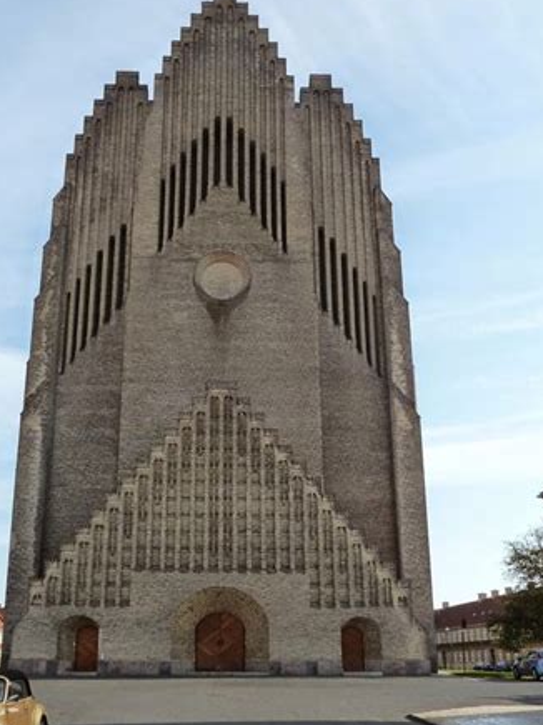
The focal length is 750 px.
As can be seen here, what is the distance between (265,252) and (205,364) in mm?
8243

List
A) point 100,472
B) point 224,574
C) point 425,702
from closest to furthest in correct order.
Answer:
point 425,702 → point 224,574 → point 100,472

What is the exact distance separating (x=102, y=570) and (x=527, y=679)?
22.7 m

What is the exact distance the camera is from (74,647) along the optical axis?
34.9 meters

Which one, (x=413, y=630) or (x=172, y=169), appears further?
(x=172, y=169)

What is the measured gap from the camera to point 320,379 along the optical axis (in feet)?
146

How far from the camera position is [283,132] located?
49.5m

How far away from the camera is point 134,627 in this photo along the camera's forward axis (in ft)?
111

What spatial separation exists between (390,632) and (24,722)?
27077 millimetres

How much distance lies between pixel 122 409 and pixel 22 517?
790 cm

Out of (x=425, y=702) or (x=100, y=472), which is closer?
(x=425, y=702)

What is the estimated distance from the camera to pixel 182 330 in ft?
143

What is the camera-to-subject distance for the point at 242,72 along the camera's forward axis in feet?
168

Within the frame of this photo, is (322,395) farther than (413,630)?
Yes

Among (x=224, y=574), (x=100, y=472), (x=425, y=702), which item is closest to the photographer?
(x=425, y=702)

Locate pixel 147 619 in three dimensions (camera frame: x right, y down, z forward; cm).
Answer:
(-577, 1194, 3403)

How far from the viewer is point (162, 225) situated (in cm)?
4663

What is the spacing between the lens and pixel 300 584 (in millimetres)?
35249

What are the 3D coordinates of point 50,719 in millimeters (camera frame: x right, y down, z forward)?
(-5120, 8274, 16710)

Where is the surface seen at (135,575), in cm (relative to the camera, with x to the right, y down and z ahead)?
(-641, 1006, 3460)

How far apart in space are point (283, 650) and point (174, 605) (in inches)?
217

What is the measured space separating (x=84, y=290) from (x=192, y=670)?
932 inches

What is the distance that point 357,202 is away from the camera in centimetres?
4927
